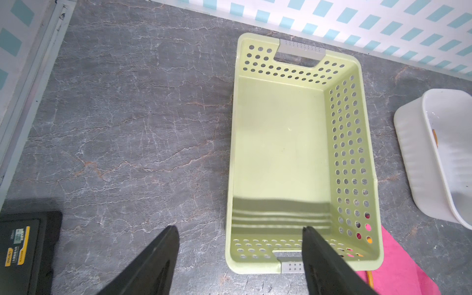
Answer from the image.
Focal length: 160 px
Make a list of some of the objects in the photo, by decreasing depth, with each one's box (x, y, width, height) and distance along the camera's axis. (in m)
- green plastic basket: [225, 33, 159, 241], 0.310 m
- pink cloth: [357, 226, 84, 69], 0.299 m

